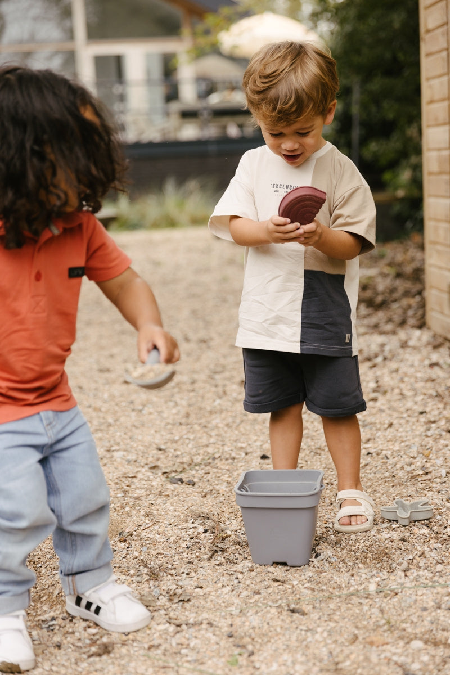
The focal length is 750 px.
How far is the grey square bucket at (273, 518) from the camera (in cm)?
229.1
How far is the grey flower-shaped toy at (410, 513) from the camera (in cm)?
256.4
